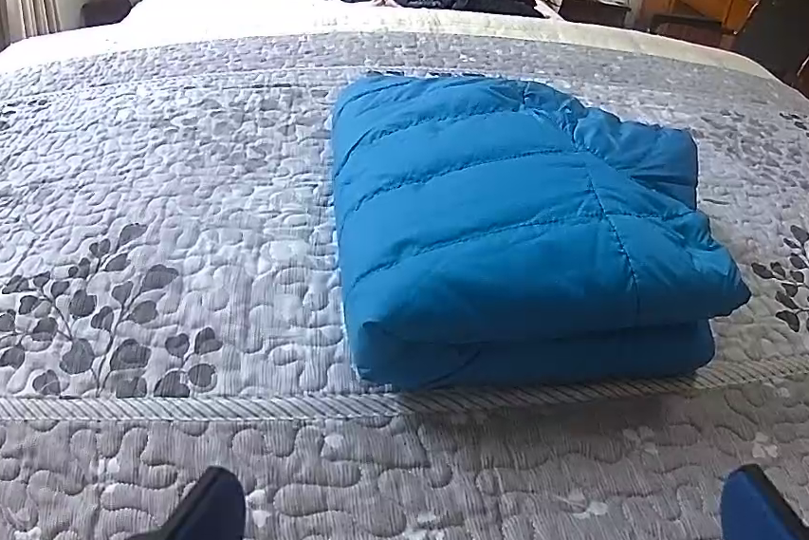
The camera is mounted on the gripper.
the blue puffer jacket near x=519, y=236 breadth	22.3 centimetres
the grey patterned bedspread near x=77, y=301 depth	32.9 centimetres
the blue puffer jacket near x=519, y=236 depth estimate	30.4 centimetres
